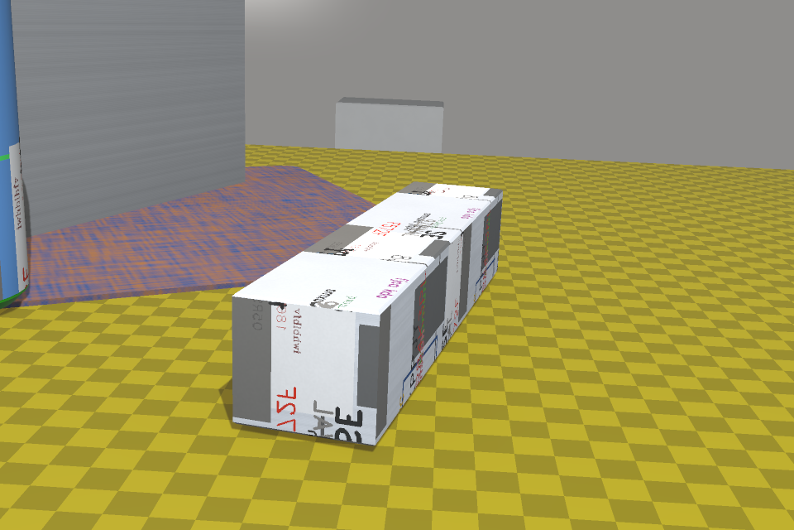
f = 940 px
Tell me the distance between the box at [362, 313] and point [256, 216].
1) 28.3 cm 2) 51.3 cm
-> 1
what depth is the box at [362, 313] at
1) 47.9 cm 2) 23.9 cm 3) 11.9 cm
-> 2
Would point [253, 378] be more than 20 cm from the camera in this shot?
1) Yes 2) No
-> 1
Depth of point [256, 216] from the viewer?
1) 27.6 cm 2) 14.8 cm 3) 51.1 cm 4) 8.0 cm
-> 3
